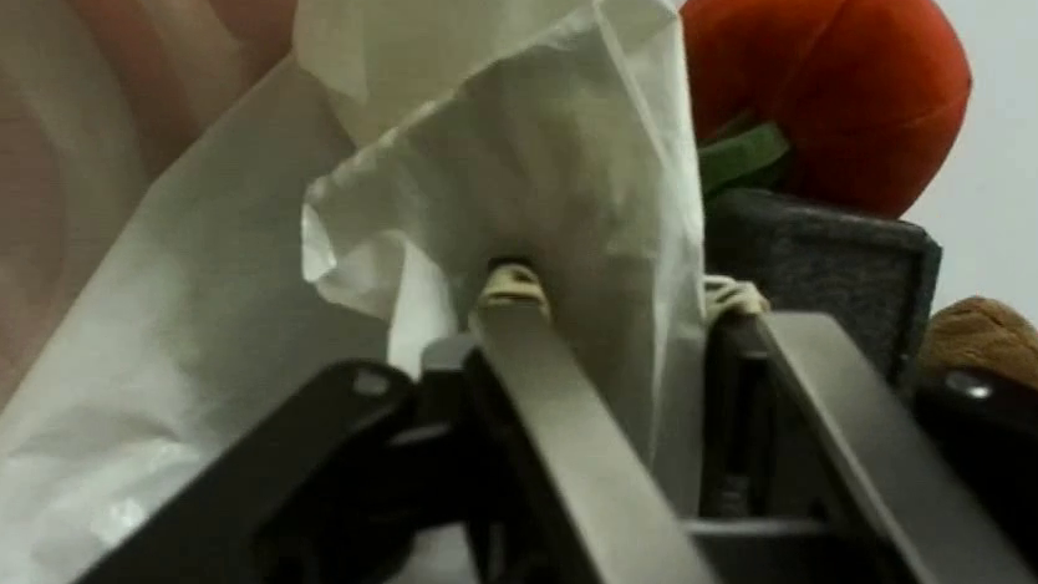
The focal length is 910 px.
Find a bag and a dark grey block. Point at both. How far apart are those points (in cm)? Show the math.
Bag: at (202, 338), depth ≈ 21.7 cm
Dark grey block: at (818, 263), depth ≈ 20.4 cm
Offset across the image ≈ 14.2 cm
Depth offset = 21.7 - 20.4 = 1.3 cm
Total distance = sqrt(offset across the image^2 + depth offset^2) = sqrt(14.2^2 + 1.3^2) = 14.3 cm
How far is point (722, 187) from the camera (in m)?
0.22
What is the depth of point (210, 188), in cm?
21.5
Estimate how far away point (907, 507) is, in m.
0.09
